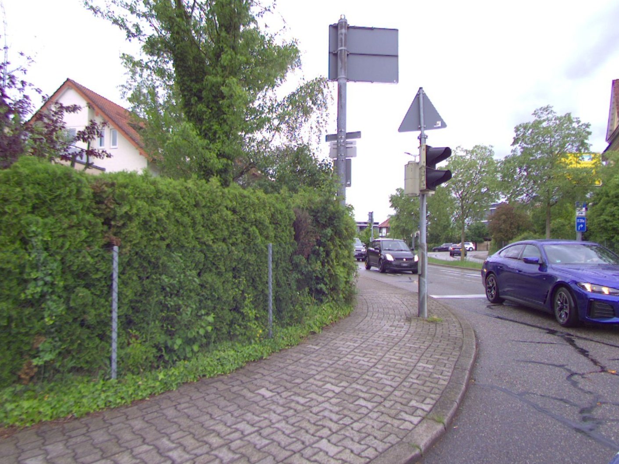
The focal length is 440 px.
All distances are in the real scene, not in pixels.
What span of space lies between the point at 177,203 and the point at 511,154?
18.7 meters

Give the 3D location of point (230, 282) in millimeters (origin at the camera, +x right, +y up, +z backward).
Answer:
(-993, -603, -5367)

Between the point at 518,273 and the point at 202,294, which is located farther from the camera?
the point at 518,273

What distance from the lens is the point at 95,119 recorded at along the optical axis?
509 centimetres

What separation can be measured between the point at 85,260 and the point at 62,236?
279mm

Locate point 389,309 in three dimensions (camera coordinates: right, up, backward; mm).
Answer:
(1484, -1398, -8247)

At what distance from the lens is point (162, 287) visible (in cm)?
433

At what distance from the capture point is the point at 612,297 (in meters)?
7.03

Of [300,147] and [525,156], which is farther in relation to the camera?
[525,156]

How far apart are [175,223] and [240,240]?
1105mm

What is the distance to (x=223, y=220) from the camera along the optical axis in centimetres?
533

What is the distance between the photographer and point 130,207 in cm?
413

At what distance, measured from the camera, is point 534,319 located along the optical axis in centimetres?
822

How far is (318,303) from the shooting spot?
726cm

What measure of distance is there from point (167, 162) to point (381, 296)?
551 cm

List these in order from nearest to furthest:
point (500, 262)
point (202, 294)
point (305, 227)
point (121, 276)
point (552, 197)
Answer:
point (121, 276) < point (202, 294) < point (305, 227) < point (500, 262) < point (552, 197)

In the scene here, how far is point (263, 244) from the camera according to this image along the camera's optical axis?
5.81 meters

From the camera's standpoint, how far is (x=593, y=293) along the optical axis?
714cm

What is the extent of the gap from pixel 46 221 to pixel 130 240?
0.76m

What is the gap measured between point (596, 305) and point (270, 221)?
5.31 metres

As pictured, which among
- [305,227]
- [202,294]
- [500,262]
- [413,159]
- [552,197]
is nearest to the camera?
[202,294]

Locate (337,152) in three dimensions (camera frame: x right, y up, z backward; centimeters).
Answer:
(72, 207, -1192)
